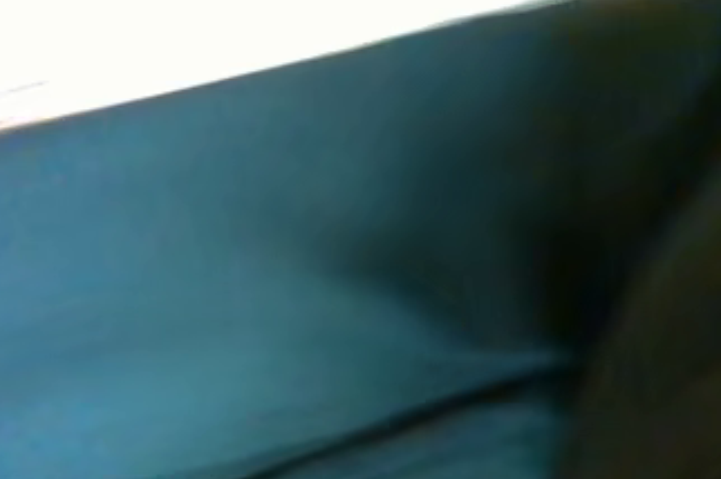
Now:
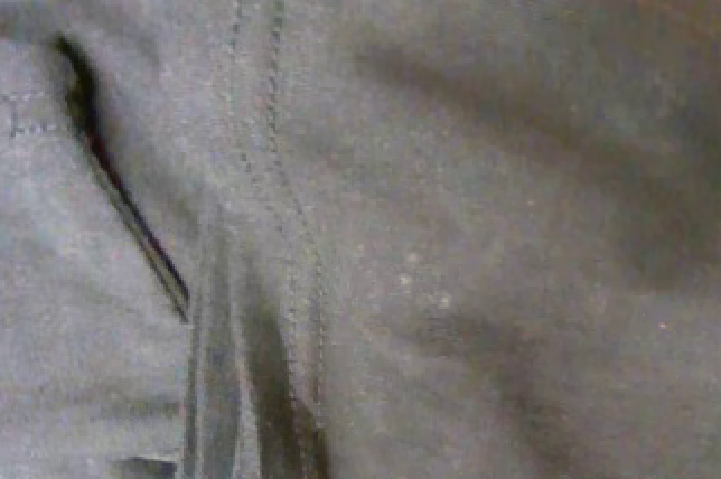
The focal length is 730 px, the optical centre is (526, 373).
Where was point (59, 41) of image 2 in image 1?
out of view
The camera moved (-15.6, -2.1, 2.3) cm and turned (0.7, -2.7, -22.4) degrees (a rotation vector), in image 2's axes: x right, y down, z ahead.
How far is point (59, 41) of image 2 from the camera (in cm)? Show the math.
Same point in image 1: out of view, so can't triangulate
Depth ≈ 14.4 cm
